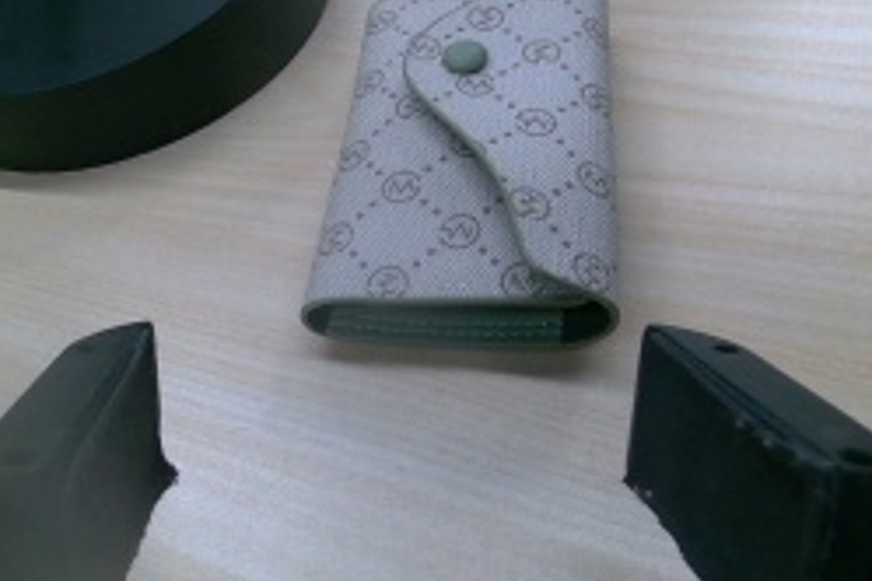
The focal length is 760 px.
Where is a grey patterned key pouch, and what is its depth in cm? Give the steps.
Location: (467, 260)
Edges: (344, 148), (611, 148)
Apparent size = 611 − 344 = 267 px
Actual size ≈ 5.9 cm
Depth = focal length × actual size ÷ apparent size = 760 × 5.9 ÷ 267 = 16.8 cm
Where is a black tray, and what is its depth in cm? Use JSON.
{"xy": [26, 36], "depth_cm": 27.0}
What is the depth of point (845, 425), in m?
0.072
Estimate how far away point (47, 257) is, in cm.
20.9
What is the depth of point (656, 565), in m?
0.134
